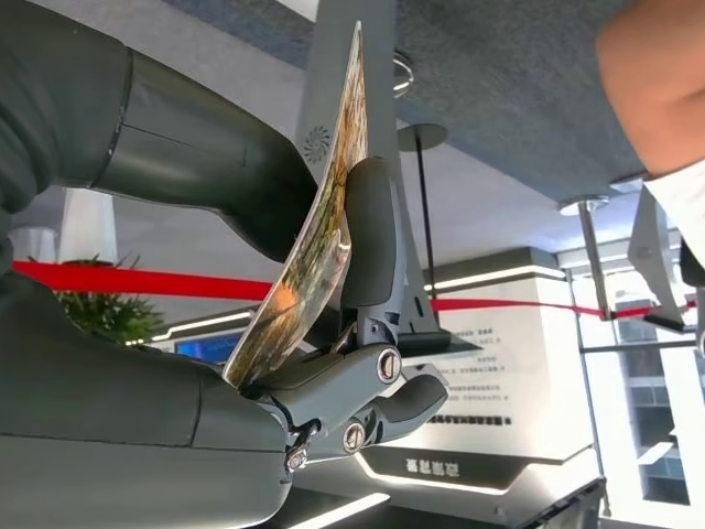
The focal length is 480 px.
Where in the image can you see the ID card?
[311, 237]

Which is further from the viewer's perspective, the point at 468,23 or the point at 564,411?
the point at 564,411

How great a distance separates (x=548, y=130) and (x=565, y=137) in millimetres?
164

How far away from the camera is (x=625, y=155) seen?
281.9cm

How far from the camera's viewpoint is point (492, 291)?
5499 millimetres

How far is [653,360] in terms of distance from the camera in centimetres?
527.7

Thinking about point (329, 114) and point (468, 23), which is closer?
point (329, 114)

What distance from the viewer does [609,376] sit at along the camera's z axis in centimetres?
552.1

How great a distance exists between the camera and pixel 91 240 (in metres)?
2.419

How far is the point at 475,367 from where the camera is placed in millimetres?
5400

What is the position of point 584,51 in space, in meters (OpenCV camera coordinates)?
(0.843, -0.777, 1.750)

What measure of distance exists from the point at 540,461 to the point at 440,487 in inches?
52.84

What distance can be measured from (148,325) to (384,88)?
200.1cm

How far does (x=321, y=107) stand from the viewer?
3.758ft

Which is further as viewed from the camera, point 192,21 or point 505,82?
point 505,82

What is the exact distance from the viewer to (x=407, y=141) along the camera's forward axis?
233.1 cm

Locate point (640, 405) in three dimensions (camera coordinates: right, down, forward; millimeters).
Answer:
(3183, 1556, 5286)

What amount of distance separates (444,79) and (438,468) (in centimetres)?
490.2
